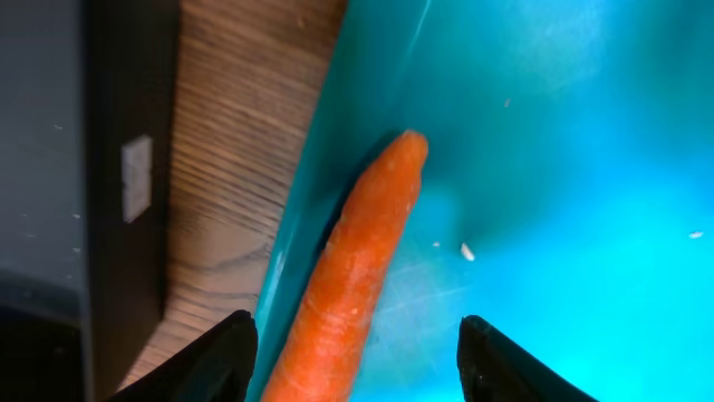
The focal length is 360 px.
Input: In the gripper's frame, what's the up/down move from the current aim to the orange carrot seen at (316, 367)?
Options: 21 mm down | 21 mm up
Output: 21 mm down
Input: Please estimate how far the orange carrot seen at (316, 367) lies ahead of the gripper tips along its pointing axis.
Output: 6 mm.
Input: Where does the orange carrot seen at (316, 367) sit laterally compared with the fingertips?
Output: 12 mm left.
